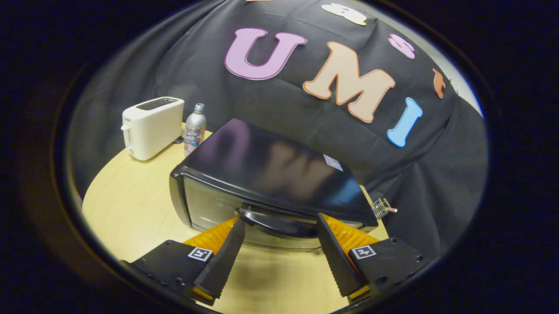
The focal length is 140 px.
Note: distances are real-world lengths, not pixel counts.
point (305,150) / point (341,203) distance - 153 millimetres.
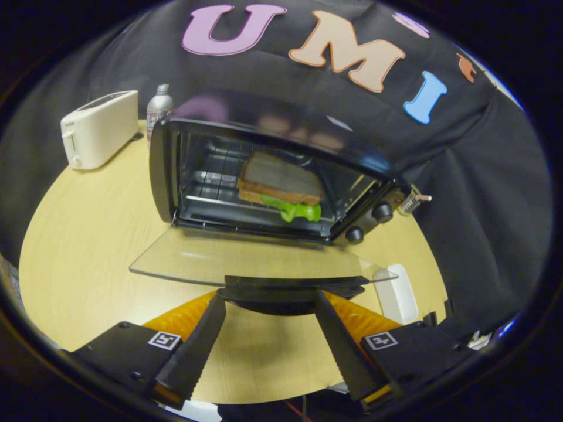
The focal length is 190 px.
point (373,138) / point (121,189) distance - 826 millimetres.
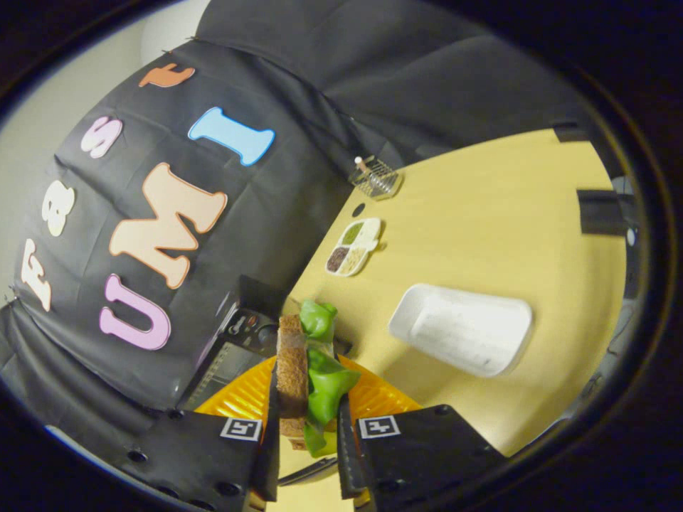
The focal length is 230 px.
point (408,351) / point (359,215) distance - 485 millimetres.
